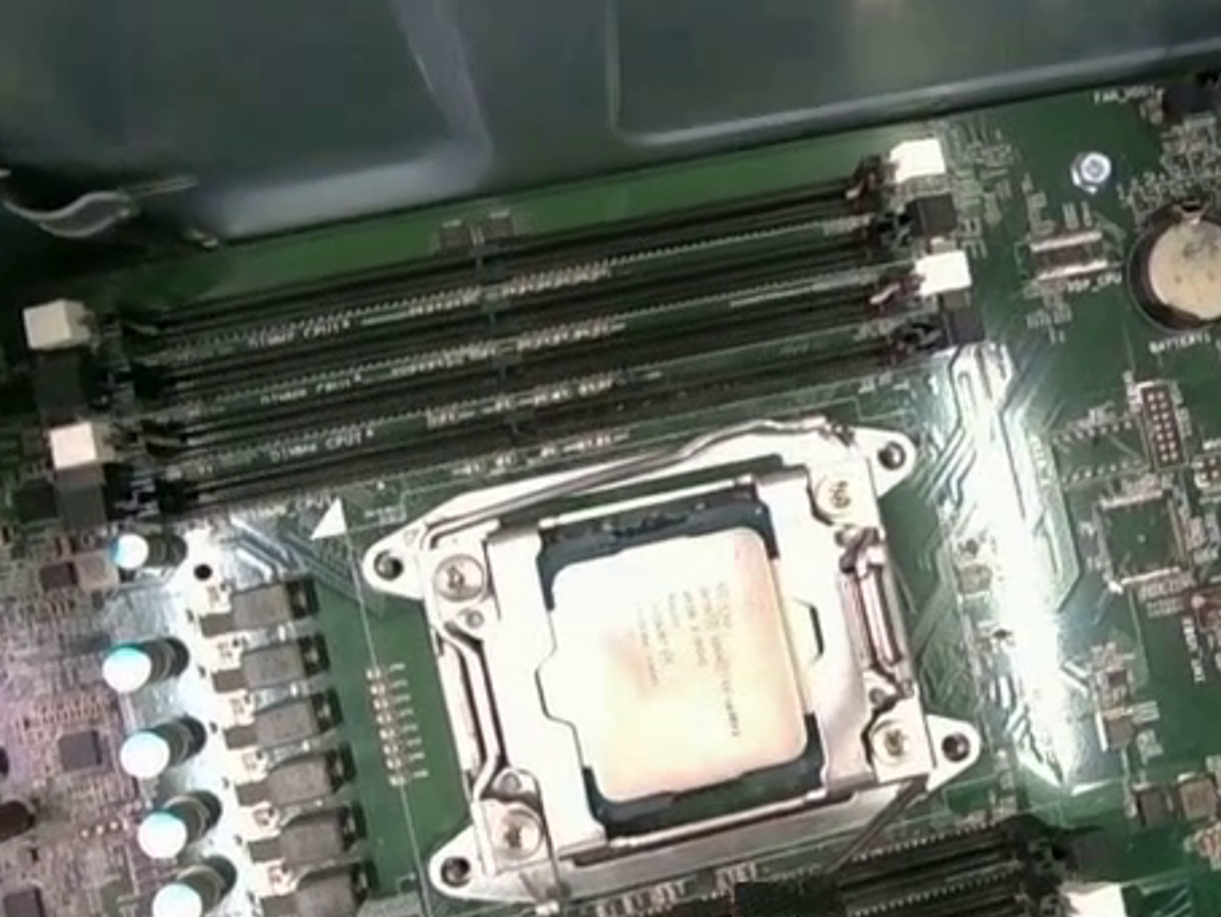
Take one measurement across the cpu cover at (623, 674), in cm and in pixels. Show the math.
Real size ≈ 8.2 cm
Edge pixels: (450, 714), (898, 612)
Size in pixels = sqrt((898 - 450)^2 + (714 - 612)^2) = 459 px
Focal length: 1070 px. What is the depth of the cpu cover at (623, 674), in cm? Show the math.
Depth = focal length * real size / size in pixels = 1070 * 8.2 / 459 = 19.1 cm
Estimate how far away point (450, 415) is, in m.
0.194
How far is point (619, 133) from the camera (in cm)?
18.7
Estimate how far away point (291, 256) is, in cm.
19.2
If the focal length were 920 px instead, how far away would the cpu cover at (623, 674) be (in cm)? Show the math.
Depth = focal length * real size / size in pixels = 920 * 8.2 / 459 = 16.4 cm
